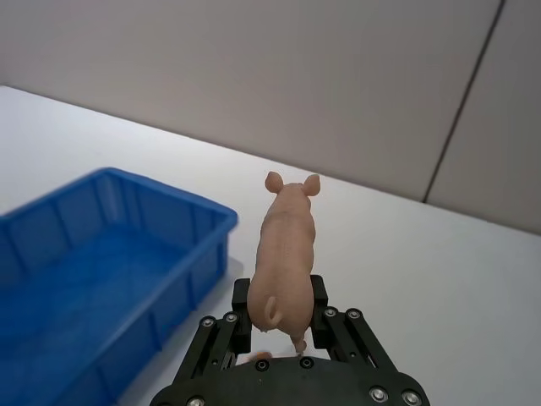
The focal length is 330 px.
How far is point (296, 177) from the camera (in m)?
0.53
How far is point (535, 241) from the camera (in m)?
0.44
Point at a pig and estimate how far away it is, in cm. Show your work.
Pixel: (281, 293)
Edge pixels: (256, 260), (312, 264)
Apparent size = √((312 - 256)² + (264 - 260)²) = 56 px
Physical size ≈ 2.8 cm
Distance from the camera = focal length · physical size / apparent size = 330 · 2.8 / 56 = 16.5 cm
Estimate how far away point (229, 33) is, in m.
0.51
